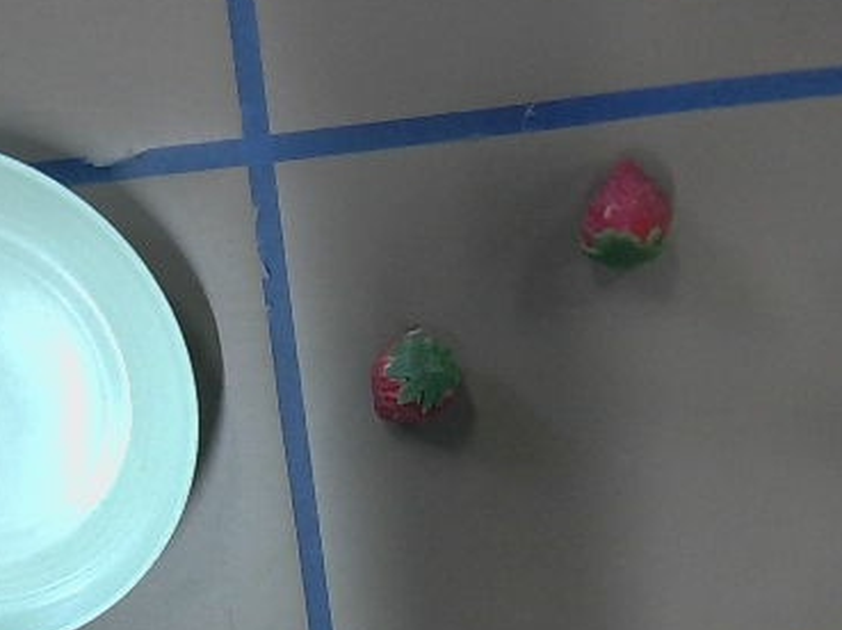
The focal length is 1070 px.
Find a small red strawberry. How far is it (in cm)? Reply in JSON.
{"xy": [628, 220], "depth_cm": 36.9}
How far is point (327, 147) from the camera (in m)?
0.39
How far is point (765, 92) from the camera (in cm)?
38.3
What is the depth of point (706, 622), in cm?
44.6
